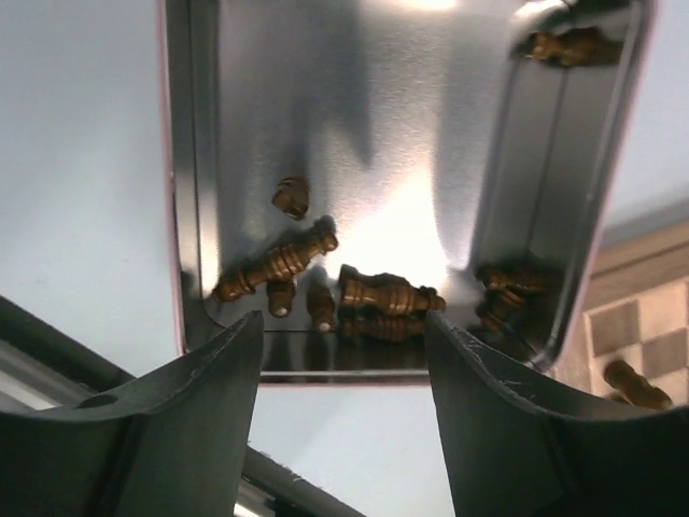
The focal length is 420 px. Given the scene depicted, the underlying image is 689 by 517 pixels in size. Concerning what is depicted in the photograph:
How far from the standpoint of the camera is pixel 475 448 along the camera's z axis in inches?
3.57

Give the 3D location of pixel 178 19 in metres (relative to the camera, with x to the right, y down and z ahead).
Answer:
(-0.069, -0.098, 0.169)

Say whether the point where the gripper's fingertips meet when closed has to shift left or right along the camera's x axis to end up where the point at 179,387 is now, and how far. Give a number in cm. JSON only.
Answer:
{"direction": "left", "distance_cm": 3.2}

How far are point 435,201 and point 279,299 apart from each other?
0.309 feet

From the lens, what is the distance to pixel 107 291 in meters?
0.211

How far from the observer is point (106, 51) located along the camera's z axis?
17.6cm

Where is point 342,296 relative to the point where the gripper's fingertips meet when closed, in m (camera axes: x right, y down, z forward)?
(-0.001, 0.000, 0.068)

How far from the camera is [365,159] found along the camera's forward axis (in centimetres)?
20.7

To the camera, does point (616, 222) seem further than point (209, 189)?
Yes

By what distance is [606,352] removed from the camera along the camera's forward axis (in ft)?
0.802

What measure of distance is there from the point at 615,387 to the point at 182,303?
0.243m

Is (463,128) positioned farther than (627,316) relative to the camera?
No

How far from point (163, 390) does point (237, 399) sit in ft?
0.123

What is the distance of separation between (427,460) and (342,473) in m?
0.059

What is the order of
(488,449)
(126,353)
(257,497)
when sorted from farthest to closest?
(257,497), (126,353), (488,449)

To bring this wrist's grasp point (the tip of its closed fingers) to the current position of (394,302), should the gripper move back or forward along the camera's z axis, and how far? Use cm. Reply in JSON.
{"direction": "forward", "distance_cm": 6.8}

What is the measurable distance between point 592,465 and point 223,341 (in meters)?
0.088

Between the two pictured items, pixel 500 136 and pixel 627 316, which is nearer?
pixel 500 136

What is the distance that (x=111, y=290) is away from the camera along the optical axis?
211mm

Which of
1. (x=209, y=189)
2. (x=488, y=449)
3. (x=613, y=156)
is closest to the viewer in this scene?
(x=488, y=449)

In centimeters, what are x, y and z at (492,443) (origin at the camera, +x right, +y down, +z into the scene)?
(2.7, 3.4, 7.9)

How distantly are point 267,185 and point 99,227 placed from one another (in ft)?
0.272

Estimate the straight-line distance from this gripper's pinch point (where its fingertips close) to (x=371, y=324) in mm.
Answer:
77

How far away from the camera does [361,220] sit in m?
0.217

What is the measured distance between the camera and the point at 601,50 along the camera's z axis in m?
0.179

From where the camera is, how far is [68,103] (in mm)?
181

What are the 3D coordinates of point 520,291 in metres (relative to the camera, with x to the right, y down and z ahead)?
(0.093, 0.016, 0.227)
